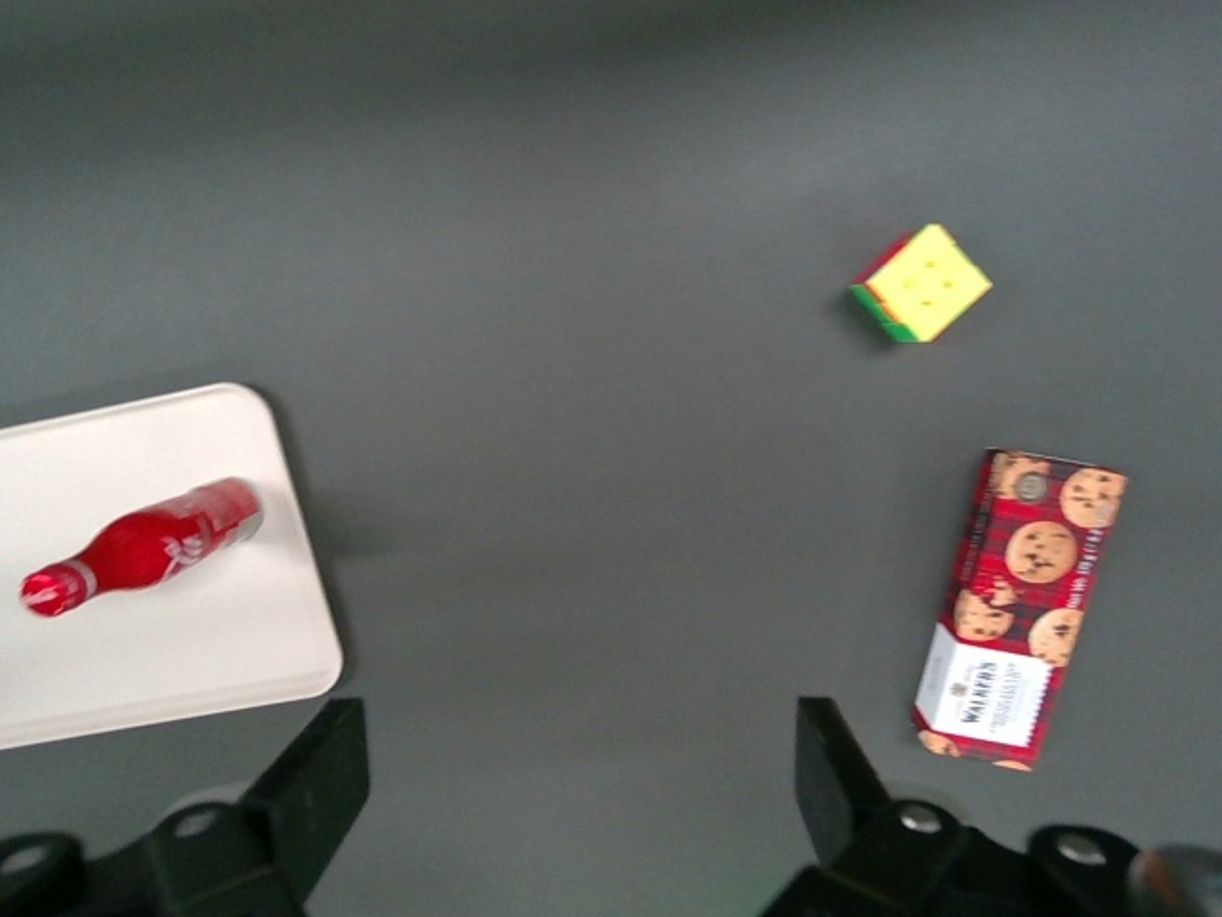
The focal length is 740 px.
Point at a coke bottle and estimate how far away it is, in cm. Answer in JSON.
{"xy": [136, 549], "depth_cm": 47.1}
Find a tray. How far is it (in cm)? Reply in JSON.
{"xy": [189, 648], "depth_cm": 61.9}
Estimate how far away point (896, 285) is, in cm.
49.0
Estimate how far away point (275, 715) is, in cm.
62.9
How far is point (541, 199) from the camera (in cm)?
53.9
